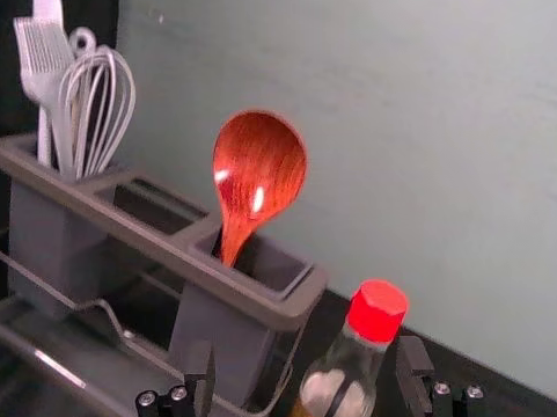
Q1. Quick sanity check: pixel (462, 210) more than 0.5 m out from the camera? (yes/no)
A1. Yes.

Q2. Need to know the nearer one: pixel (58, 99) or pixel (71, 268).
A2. pixel (58, 99)

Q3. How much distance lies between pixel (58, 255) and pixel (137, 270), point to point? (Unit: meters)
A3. 0.185

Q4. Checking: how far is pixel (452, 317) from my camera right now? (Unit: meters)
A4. 0.853

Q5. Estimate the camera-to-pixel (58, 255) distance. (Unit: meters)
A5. 0.321

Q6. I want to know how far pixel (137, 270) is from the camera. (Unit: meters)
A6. 0.502

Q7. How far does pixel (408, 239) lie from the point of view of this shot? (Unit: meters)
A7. 0.833

